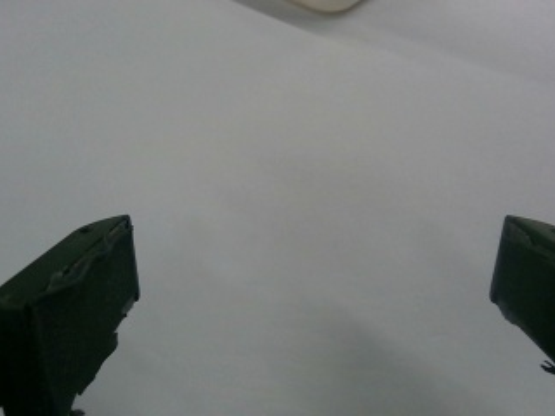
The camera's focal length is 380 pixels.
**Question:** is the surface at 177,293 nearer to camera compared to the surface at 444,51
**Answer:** yes

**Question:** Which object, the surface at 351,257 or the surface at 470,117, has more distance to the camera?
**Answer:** surface at 470,117

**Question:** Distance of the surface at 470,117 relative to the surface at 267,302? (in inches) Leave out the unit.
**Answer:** 5.9

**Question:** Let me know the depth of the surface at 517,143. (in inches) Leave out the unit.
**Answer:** 7.5

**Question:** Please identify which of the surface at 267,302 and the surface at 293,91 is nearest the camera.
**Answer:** surface at 267,302

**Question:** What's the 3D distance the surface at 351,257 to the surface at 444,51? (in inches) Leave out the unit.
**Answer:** 6.5

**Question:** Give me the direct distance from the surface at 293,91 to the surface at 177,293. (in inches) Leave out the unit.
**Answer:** 5.2

